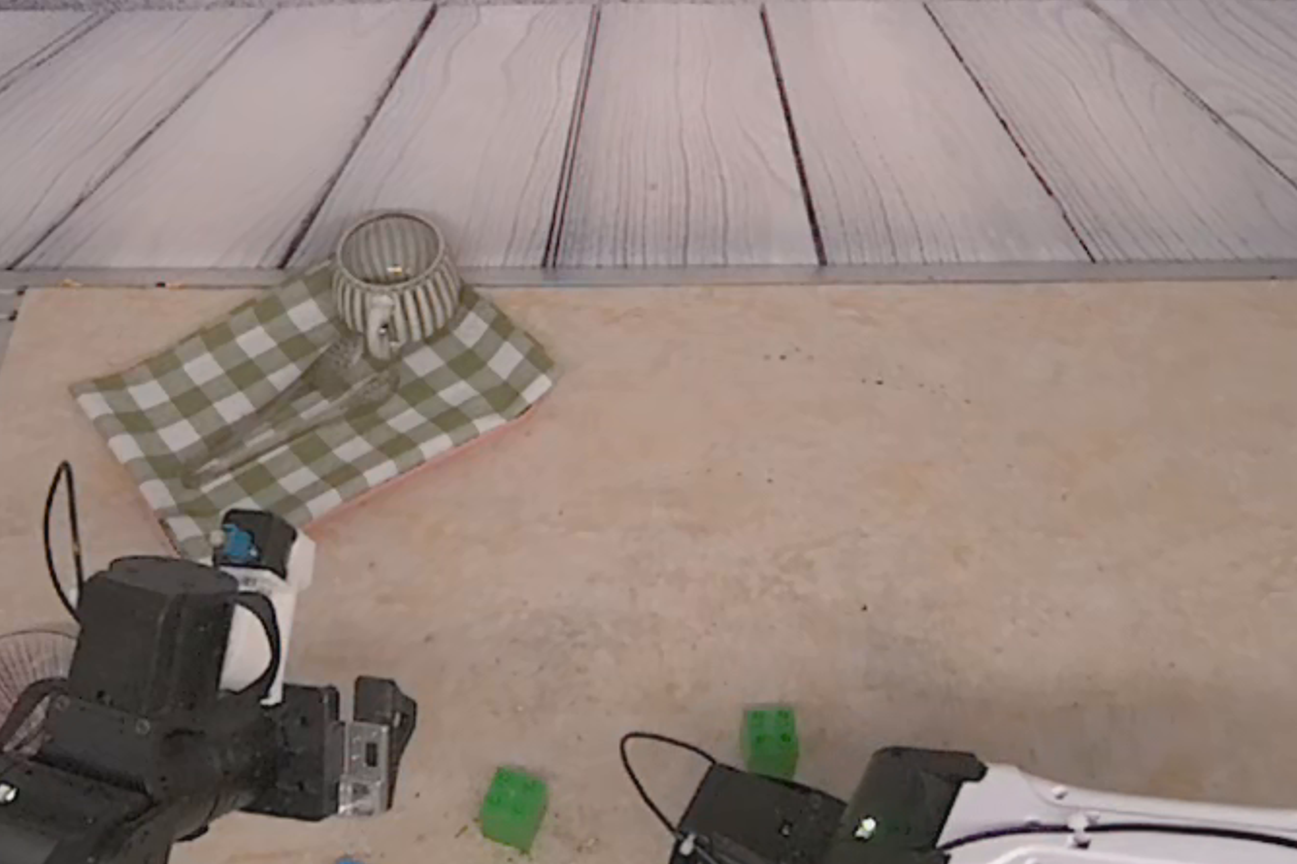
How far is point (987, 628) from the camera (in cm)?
101.6
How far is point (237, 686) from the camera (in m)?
0.723
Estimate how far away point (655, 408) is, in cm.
115.0
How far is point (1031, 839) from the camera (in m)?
0.563
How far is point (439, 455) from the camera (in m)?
1.099
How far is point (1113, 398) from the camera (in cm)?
116.1
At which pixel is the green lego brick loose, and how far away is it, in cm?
(511, 802), 90.0 cm
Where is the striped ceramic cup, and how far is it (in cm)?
(397, 286), 113.1 cm
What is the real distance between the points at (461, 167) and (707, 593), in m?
0.405
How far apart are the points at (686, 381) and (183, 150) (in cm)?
44.4
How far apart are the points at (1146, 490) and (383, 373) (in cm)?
58.1
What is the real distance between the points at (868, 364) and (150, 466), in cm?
56.6
